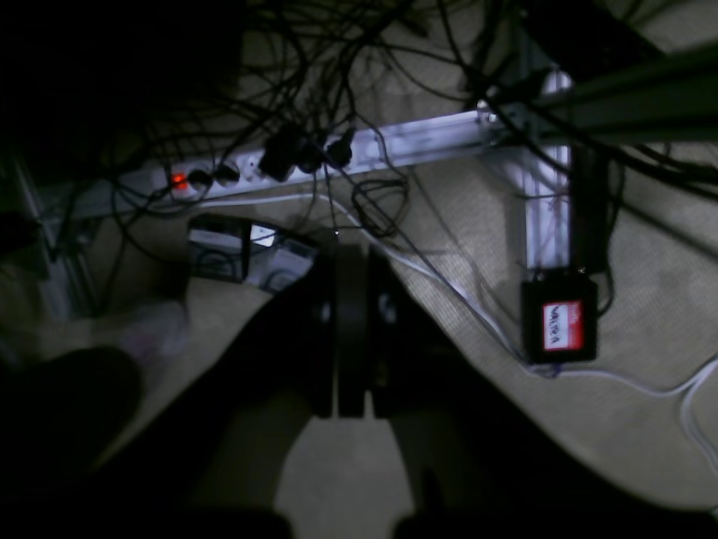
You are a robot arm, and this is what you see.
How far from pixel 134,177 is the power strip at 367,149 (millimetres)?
352 millimetres.
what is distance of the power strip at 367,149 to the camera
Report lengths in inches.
22 inches.
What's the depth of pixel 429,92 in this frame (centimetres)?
58 centimetres.
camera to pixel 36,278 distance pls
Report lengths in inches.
26 inches.
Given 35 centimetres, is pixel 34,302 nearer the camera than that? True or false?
False.
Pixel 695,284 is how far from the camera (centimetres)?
64 centimetres.
